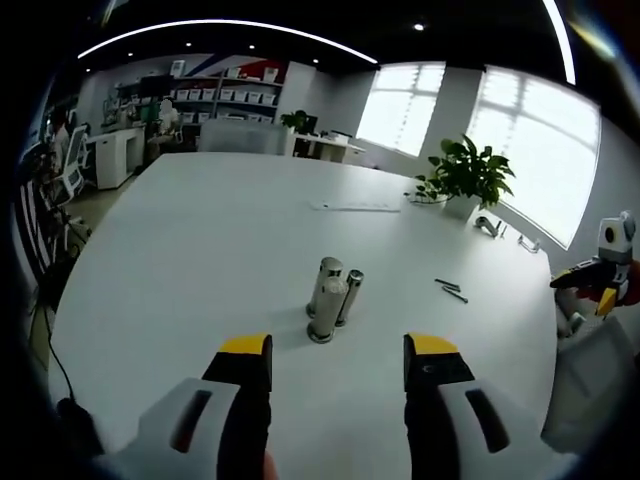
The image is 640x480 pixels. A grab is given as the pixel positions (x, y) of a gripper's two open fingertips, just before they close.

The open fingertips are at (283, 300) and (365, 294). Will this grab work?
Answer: No

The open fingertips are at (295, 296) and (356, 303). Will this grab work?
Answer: No

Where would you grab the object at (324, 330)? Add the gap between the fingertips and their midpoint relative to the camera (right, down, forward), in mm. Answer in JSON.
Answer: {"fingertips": [[313, 269], [341, 332]], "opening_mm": 78, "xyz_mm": [-8, 48, 185]}

